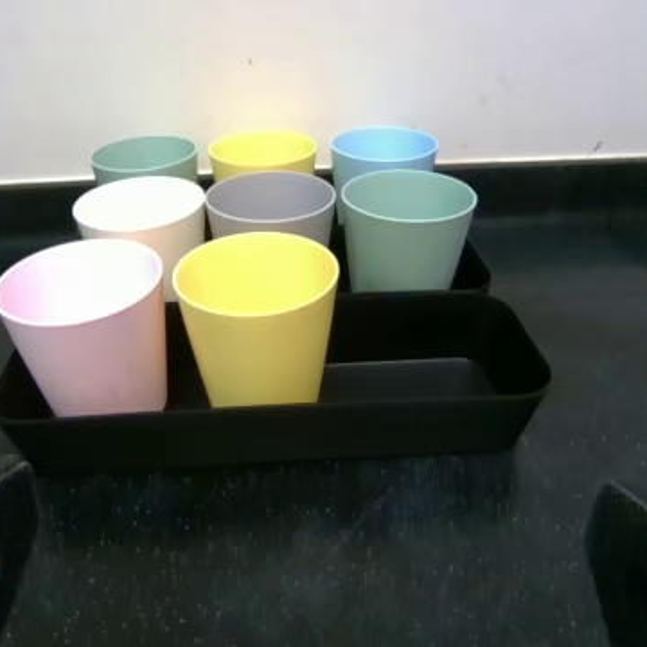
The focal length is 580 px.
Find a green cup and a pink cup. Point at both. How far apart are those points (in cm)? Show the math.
Green cup: pixel (396, 232), depth: about 32.9 cm
Pink cup: pixel (76, 297), depth: about 30.0 cm
Gap across the image: about 17.5 cm
Depth gap = 32.9 - 30.0 = 2.9 cm
Straight-line distance = sqrt(gap across the image^2 + depth gap^2) = sqrt(17.5^2 + 2.9^2) = 17.7 cm
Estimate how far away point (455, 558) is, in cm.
24.5
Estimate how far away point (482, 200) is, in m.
0.509
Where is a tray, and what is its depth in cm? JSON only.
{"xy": [435, 376], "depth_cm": 34.0}
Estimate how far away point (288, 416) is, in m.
0.265
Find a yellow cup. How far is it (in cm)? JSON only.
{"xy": [256, 279], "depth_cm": 30.3}
